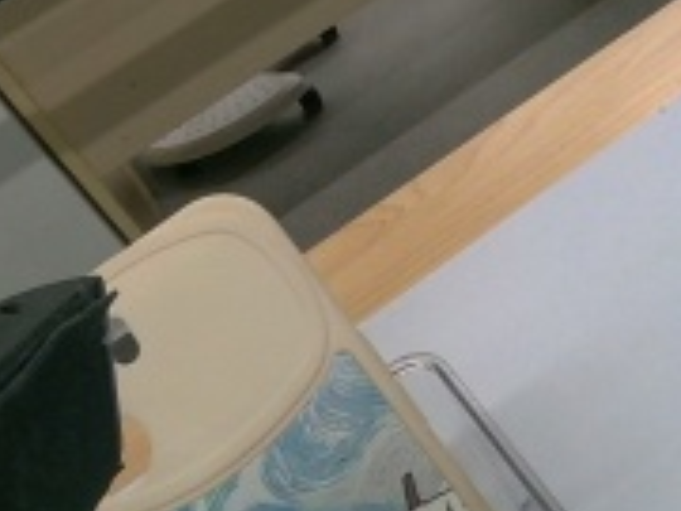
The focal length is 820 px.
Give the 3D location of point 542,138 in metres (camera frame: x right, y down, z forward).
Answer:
(0.101, -0.058, 0.404)

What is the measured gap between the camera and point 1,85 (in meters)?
1.228

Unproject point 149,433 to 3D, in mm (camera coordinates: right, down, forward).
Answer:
(-44, 41, 192)

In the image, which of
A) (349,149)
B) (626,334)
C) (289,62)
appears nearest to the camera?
(626,334)

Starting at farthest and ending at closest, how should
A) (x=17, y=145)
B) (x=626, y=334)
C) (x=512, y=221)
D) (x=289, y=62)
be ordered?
(x=289, y=62) → (x=17, y=145) → (x=512, y=221) → (x=626, y=334)

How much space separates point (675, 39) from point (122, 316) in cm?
33.5

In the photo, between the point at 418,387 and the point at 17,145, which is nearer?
the point at 418,387

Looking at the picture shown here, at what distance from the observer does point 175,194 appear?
6.339ft

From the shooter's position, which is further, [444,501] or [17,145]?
[17,145]

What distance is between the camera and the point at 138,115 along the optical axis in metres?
1.338

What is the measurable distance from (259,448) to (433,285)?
0.158 meters

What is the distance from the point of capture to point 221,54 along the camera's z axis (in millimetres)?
1342

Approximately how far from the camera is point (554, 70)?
5.190 ft

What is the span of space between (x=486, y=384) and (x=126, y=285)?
13.5 centimetres

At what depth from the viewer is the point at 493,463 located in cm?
25.7

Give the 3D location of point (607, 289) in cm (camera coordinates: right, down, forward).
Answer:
(9.5, 1.2, 28.7)

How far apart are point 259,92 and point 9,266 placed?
74.0 centimetres

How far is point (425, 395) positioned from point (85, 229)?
114.7 centimetres

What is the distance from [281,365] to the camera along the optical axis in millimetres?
192

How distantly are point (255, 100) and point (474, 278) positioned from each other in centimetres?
158.0

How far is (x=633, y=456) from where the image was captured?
0.236 meters

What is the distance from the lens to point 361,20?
7.022ft
